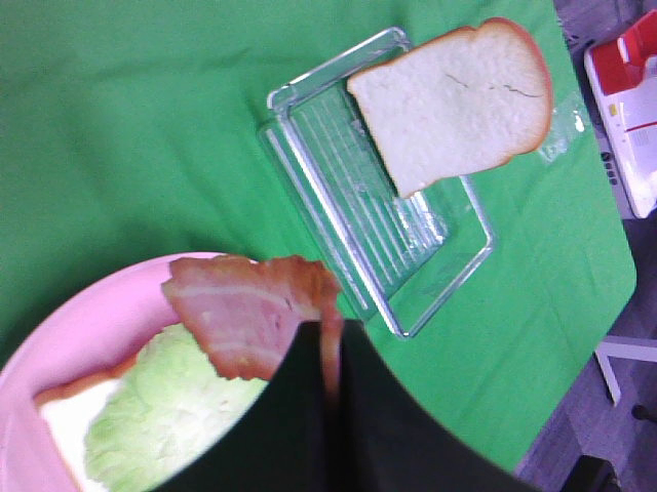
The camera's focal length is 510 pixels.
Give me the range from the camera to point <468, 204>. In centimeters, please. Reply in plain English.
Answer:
Point <468, 204> appears at a camera distance of 43cm.
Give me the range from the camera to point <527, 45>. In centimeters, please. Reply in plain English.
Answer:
Point <527, 45> appears at a camera distance of 33cm.
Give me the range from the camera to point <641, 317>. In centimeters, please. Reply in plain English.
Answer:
Point <641, 317> appears at a camera distance of 216cm.
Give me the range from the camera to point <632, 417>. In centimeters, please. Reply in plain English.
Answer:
Point <632, 417> appears at a camera distance of 199cm.
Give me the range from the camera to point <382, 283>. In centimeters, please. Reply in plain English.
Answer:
Point <382, 283> appears at a camera distance of 42cm.
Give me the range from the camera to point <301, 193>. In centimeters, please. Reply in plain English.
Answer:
Point <301, 193> appears at a camera distance of 37cm.
